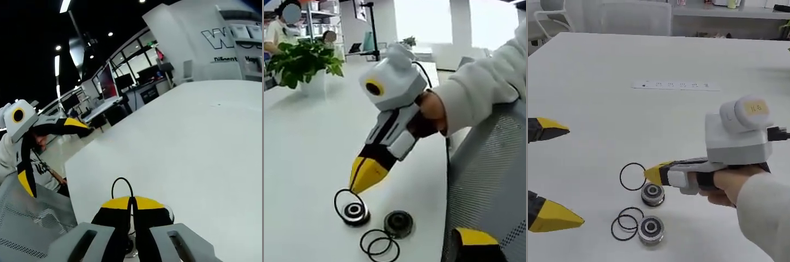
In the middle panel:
range offset the surface at 315,71 behind the surface at 488,104:
509 millimeters
the surface at 387,18 distance to camera:
4918 millimeters
sensor-to-surface at 300,158 distance:
409 millimeters
closest to lens, the surface at 408,130 or the surface at 489,111:
The surface at 408,130
